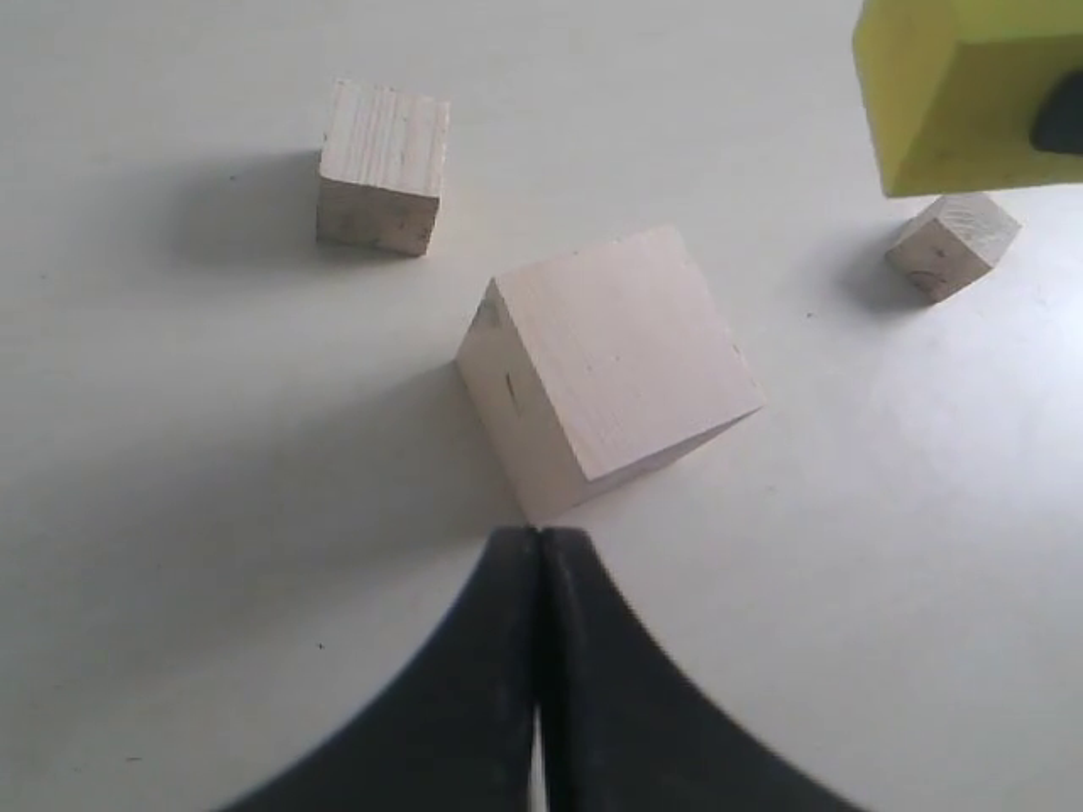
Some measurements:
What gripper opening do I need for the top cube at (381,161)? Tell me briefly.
Close to 1.9 in.
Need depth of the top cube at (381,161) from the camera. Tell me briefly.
Around 13.3 in.
